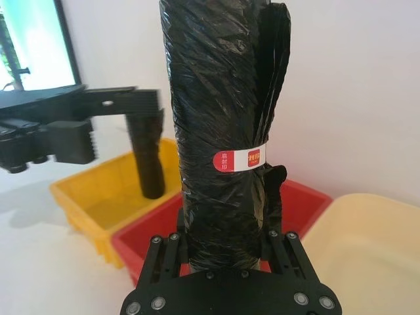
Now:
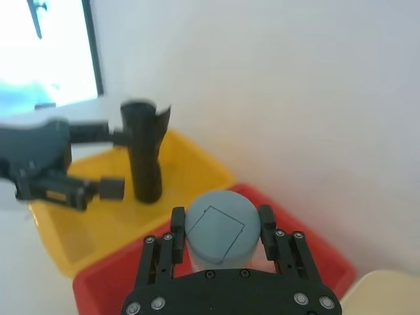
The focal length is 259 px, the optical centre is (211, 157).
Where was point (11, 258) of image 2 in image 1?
[65, 266]
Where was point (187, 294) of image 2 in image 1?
on the gripper
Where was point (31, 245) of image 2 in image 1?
[79, 254]
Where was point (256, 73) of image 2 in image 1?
hidden
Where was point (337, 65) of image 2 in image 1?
[294, 80]
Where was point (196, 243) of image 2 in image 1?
moved
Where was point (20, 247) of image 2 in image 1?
[71, 257]
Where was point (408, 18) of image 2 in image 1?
[328, 43]
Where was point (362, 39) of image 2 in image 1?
[305, 60]
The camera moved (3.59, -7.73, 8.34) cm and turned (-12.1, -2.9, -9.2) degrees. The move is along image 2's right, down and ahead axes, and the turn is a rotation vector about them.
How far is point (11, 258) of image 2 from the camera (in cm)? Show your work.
Match in image 1: (65, 266)
Lens distortion: small
Without the rotation = (65, 266) rotated by (12.1, 2.9, 9.2) degrees = (79, 183)
Disparity in y = 183 - 258 = -75 px
Pixels from centre = 183 - 157 = 26 px
Depth = (focal length * move down - pixels from centre * move ahead) / disparity = (259 * (-7.73) - 26 * 8.34) / (-75) = (-2002.07 - 216.84) / (-75) = -2218.91 / (-75) = 29.6 cm
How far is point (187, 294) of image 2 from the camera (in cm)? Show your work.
Match in image 1: it moves with the camera, so can't triangulate
Depth ~ 10.3 cm
